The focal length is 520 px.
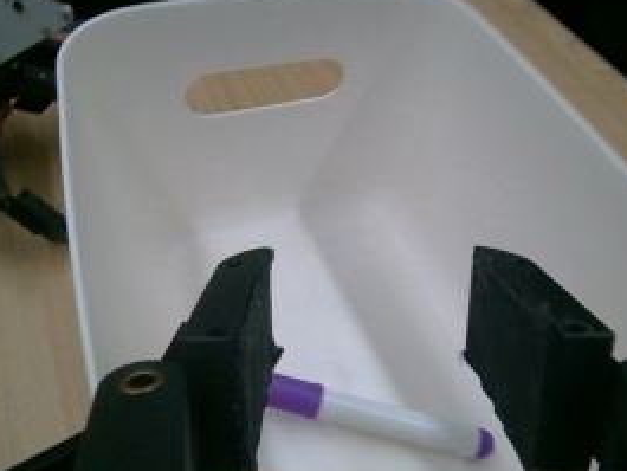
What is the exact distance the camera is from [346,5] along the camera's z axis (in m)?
0.243

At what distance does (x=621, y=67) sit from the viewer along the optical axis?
1486mm

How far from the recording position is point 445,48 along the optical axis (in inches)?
9.91

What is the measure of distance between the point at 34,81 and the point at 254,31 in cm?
15.4

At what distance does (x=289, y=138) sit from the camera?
0.964 feet

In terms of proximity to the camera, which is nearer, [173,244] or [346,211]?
[173,244]

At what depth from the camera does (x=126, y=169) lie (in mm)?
252

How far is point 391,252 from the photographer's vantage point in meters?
0.322

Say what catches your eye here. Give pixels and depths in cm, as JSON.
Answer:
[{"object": "purple-capped white marker", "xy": [384, 420], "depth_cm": 24.4}]

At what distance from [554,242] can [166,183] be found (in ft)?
0.647

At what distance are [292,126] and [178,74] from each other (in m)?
0.072

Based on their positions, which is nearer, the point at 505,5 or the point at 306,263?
the point at 306,263

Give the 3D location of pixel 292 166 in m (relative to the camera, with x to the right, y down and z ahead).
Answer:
(-0.012, -0.041, 0.311)

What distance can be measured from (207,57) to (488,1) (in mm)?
408

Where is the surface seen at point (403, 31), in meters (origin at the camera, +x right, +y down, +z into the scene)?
(0.045, -0.102, 0.259)

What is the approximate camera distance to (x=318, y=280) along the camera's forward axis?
1.014ft

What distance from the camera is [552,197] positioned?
0.707ft

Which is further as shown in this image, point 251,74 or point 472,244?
point 251,74
